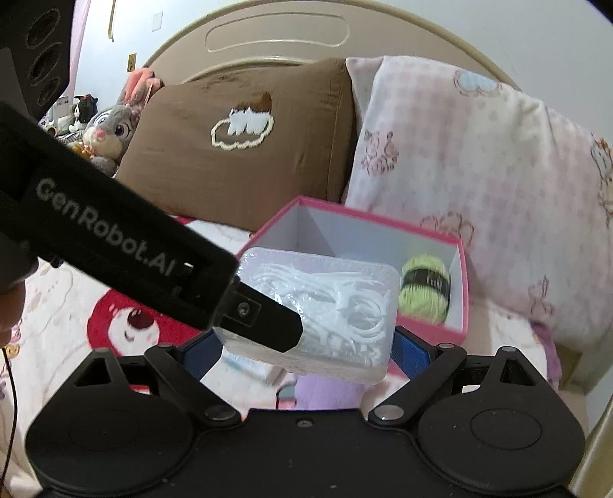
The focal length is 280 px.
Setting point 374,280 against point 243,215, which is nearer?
point 374,280

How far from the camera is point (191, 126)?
0.556 meters

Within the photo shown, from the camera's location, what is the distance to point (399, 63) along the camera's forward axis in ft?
1.190

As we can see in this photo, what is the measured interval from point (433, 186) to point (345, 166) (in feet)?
0.562

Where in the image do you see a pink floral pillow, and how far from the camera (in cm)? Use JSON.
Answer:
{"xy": [460, 172], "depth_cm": 38.2}

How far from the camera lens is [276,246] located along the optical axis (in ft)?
1.481

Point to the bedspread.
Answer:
(58,307)

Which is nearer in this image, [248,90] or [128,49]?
[248,90]

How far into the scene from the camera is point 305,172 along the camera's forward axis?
0.481 metres

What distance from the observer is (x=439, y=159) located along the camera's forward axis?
0.389 meters

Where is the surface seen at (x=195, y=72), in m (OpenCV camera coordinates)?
(-0.308, -0.541, 0.625)

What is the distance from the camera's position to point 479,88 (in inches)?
12.37

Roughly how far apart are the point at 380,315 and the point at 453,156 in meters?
0.372

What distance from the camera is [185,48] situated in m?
0.597

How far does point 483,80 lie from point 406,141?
175mm

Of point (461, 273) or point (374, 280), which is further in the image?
point (461, 273)

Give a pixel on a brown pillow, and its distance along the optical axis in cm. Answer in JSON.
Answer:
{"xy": [238, 161], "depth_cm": 51.7}

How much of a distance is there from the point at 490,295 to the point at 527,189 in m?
0.195

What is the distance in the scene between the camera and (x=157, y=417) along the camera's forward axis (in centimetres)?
5.1

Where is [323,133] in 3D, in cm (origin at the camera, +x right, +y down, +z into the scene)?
(3.2, -22.7, 45.5)
